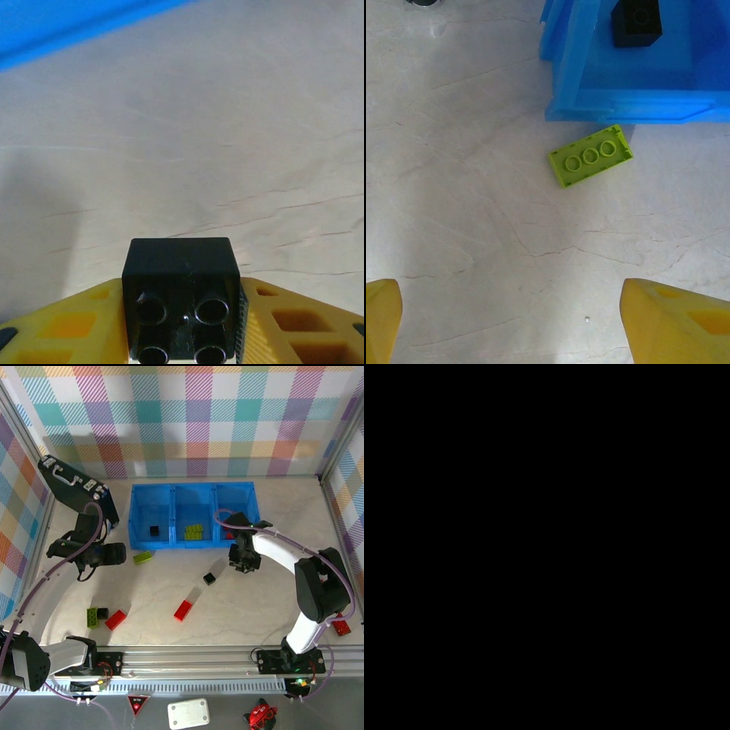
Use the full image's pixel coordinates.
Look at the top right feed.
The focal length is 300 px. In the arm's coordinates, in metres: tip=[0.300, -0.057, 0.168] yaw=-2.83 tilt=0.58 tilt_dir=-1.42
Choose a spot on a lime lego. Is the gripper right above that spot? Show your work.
Lime lego: at (592, 155)
Going straight down, the gripper lands at: (490, 247)
Error right in the image ≈ 0.084 m
Error up in the image ≈ 0.074 m
Image right, in the arm's axes = (cos(yaw), sin(yaw)) = (cos(-2.83), sin(-2.83)) = (-0.952, -0.307)
Image up, in the arm's axes = (-sin(yaw), cos(yaw)) = (0.307, -0.952)
Move = error right × image right + error up × image up = 0.084 × (-0.952, -0.307) + 0.074 × (0.307, -0.952) = (-0.057, -0.096) m
Target = tip + move = (0.300, -0.057) + (-0.057, -0.096) = (0.243, -0.153) m
Distance to move = √((-0.057)² + (-0.096)²) = 0.112 m
Lined up (within 0.02 m)? 0.112 ≥ 0.02, so no
